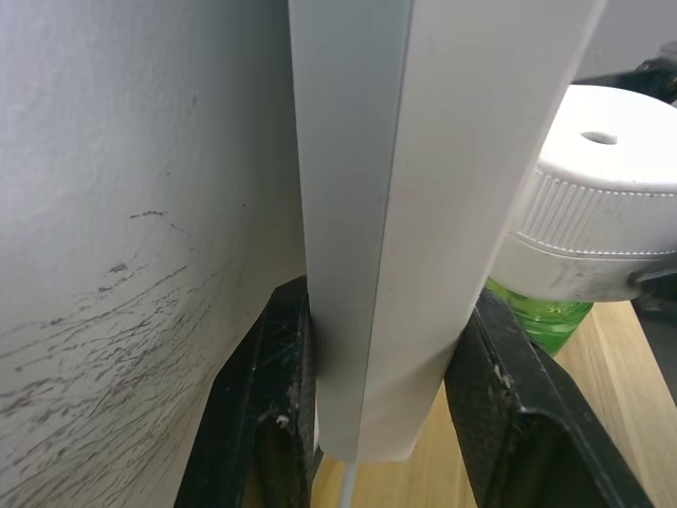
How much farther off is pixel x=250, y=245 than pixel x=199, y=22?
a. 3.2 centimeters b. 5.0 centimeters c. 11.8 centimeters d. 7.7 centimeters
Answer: a
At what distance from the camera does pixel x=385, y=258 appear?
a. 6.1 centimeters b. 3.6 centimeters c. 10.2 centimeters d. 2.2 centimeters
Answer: a
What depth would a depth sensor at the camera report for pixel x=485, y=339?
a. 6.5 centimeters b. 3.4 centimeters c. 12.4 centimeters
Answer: a
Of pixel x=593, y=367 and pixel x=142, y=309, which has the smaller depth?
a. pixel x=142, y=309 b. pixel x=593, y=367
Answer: a
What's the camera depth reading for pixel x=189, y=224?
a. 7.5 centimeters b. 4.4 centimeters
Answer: a
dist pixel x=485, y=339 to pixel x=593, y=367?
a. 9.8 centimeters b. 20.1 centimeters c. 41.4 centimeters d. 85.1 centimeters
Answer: c
